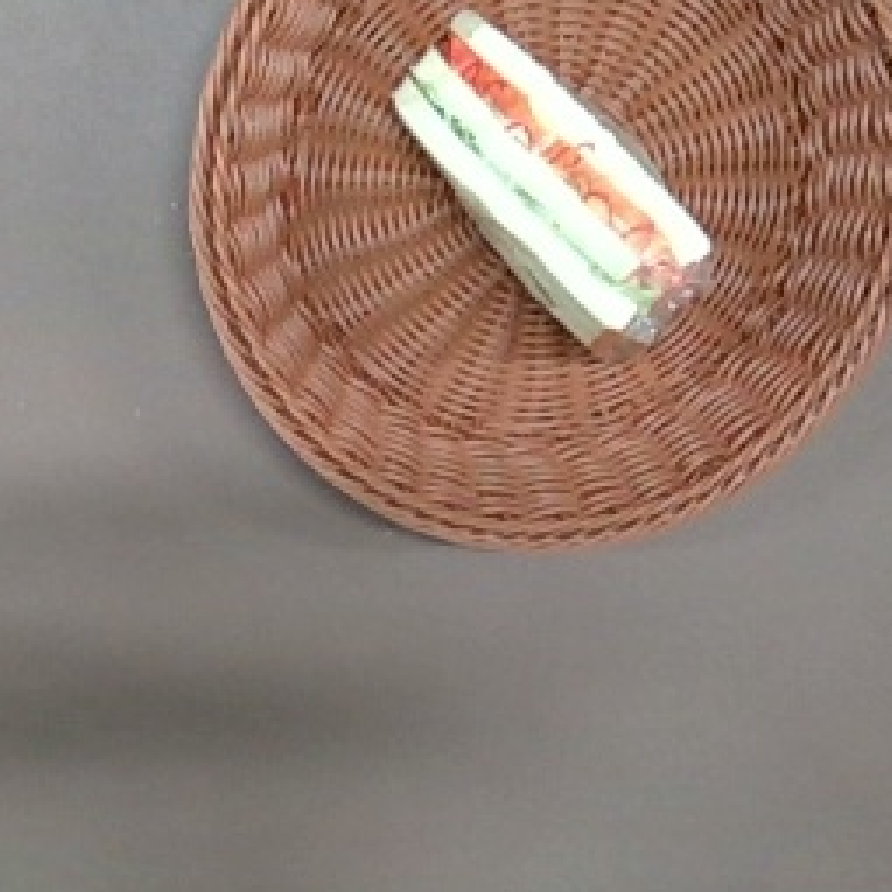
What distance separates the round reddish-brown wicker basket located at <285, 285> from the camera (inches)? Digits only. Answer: 22.8
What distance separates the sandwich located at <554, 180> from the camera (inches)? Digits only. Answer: 19.7
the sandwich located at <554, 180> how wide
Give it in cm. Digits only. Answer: 5.8
